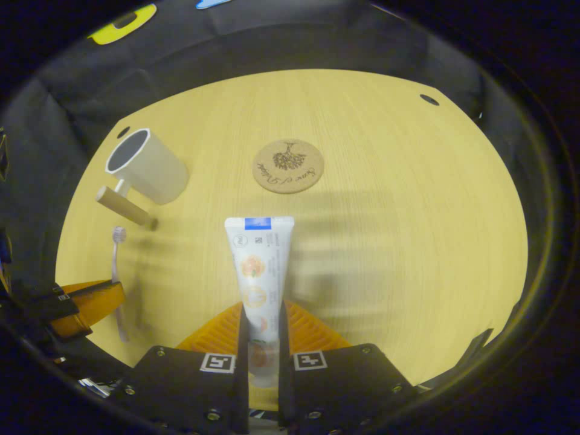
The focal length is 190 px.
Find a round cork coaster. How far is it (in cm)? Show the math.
Location: (289, 164)
Opposite edges: (252, 166), (323, 166)
Size in pixels = 323 - 252 = 71 px
Actual size: about 9.1 cm
Distance = focal length * actual size / size in pixels = 190 * 9.1 / 71 = 24.4 cm
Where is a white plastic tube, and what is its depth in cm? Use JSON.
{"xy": [259, 234], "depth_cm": 10.0}
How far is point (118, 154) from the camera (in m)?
0.190
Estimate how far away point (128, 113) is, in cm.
52.8
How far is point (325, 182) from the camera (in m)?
0.217
